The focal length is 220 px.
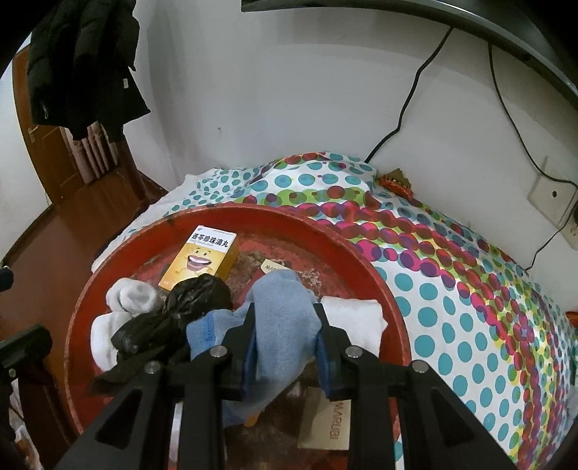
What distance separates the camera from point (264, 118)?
44.9 centimetres

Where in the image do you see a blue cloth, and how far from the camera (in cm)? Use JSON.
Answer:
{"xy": [285, 311], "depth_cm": 9.2}

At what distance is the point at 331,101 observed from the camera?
1.085 feet

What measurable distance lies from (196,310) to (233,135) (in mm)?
551

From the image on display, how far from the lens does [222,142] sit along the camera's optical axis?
1.965ft

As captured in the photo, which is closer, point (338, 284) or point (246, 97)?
point (338, 284)

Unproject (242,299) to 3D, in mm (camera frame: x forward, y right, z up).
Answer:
(216, -43, -50)

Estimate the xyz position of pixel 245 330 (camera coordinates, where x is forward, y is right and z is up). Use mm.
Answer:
(87, -16, -34)

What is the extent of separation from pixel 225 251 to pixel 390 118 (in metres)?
0.32

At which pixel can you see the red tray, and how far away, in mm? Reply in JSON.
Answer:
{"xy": [376, 282], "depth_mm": 184}

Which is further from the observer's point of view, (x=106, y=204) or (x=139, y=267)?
(x=106, y=204)

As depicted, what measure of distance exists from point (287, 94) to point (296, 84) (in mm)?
32

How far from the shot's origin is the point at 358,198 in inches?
11.92

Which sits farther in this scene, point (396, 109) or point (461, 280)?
point (396, 109)

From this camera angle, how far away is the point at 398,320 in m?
0.16

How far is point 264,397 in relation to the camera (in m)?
0.08

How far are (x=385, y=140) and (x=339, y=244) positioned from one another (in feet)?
0.77

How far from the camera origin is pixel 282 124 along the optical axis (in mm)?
433

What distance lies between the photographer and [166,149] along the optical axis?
0.89 m
